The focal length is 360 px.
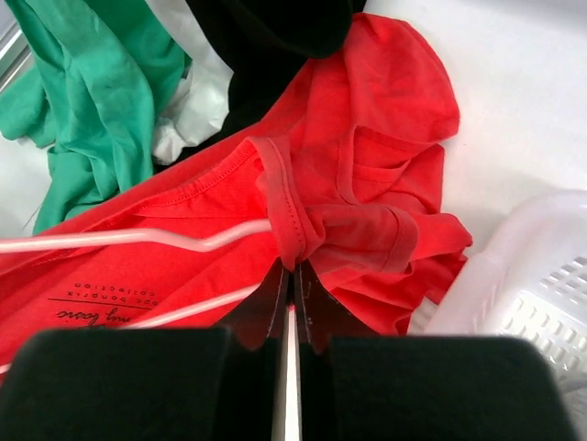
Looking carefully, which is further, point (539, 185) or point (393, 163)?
point (539, 185)

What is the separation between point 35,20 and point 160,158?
0.146 meters

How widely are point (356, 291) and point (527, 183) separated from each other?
0.616 ft

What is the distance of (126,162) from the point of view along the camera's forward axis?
13.26 inches

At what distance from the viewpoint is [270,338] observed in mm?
70

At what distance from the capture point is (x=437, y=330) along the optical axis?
0.189 m

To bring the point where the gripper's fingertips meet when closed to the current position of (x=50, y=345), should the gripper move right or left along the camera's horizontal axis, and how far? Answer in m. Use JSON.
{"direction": "left", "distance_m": 0.022}

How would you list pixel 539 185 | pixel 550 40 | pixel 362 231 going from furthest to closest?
pixel 550 40, pixel 539 185, pixel 362 231

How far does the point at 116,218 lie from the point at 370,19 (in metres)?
0.269

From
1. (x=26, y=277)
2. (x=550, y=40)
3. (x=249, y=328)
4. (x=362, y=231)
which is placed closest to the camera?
(x=249, y=328)

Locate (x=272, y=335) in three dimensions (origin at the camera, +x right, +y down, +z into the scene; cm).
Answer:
(-0.4, 2.2, 7.3)

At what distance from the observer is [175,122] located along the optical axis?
1.228ft

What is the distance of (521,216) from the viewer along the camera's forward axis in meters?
0.194

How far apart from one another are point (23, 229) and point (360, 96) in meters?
0.415

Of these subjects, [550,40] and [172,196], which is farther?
[550,40]

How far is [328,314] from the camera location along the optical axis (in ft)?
0.286

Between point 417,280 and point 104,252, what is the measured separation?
21.2cm

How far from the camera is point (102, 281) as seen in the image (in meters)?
0.221

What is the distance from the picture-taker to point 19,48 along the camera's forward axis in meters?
0.477

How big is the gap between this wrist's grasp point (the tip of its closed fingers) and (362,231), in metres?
0.045

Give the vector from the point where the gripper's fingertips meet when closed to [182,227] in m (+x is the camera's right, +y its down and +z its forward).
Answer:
(-0.073, -0.016, 0.087)

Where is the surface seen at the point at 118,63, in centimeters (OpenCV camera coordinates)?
(-14.5, -13.2, 29.1)

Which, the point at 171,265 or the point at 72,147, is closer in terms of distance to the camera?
the point at 171,265

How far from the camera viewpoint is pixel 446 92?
0.974 ft

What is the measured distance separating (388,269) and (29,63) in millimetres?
571

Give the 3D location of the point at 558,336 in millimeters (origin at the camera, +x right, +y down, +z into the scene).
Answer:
(194, 82, 260)

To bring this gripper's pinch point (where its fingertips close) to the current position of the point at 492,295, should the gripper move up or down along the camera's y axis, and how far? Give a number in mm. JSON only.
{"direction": "down", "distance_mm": 23}
